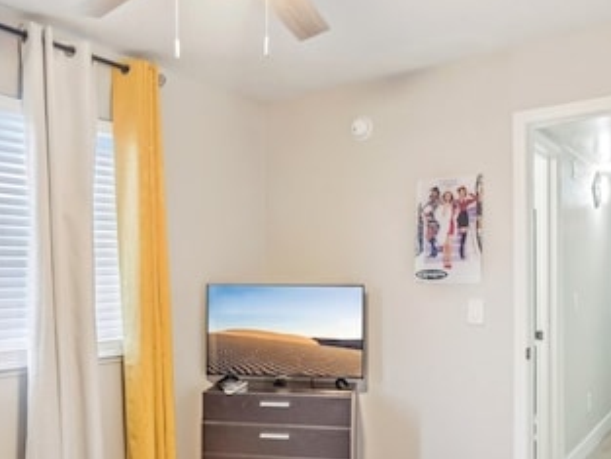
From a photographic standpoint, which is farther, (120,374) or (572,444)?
(572,444)

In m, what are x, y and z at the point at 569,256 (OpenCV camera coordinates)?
(1.82, 0.20, 4.10)

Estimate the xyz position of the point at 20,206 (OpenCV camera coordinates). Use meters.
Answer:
(-1.22, -0.09, 2.57)

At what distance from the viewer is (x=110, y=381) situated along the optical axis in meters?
2.87

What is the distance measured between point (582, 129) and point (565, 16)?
139 centimetres

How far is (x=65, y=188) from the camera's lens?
2616 millimetres

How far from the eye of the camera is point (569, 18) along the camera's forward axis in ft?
8.71

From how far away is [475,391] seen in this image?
9.78ft

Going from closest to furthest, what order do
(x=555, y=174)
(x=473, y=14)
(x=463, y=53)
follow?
(x=473, y=14) < (x=463, y=53) < (x=555, y=174)

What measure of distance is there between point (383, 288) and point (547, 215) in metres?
1.25

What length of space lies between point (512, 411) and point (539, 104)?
149 centimetres

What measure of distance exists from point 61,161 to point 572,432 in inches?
143

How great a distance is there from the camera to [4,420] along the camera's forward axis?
242 cm

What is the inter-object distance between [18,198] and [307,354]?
162 centimetres

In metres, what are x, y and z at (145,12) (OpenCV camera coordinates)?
(-0.68, -0.91, 2.60)

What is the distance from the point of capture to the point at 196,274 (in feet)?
11.1

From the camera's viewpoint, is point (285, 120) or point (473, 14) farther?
point (285, 120)

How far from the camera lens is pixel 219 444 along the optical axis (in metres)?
3.04

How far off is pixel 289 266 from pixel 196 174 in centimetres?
82

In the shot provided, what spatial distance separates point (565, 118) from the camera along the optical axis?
9.28ft

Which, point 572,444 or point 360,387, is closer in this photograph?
point 360,387

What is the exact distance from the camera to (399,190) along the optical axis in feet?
11.0

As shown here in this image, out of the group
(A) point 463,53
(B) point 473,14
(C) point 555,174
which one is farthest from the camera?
(C) point 555,174
